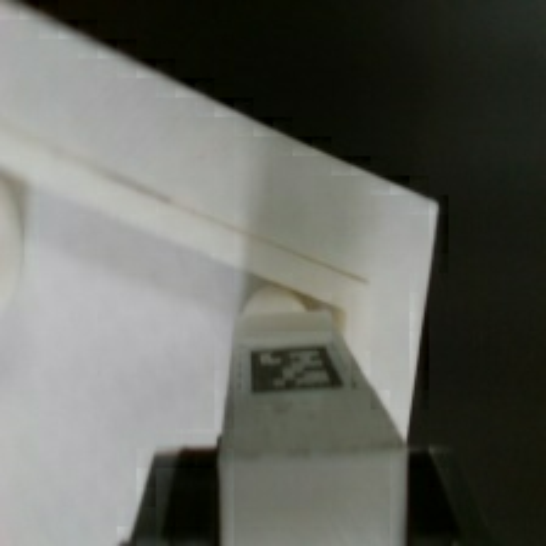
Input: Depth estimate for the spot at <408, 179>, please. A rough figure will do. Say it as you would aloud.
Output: six inches
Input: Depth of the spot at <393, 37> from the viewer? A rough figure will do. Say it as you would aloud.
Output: six inches
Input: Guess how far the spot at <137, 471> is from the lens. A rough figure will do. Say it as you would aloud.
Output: six inches
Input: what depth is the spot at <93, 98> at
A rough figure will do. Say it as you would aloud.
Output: five inches
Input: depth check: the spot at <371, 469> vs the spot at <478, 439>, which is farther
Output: the spot at <478, 439>
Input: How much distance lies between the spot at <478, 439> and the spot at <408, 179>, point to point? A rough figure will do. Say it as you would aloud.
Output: three inches
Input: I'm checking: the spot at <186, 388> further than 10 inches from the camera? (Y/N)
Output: N
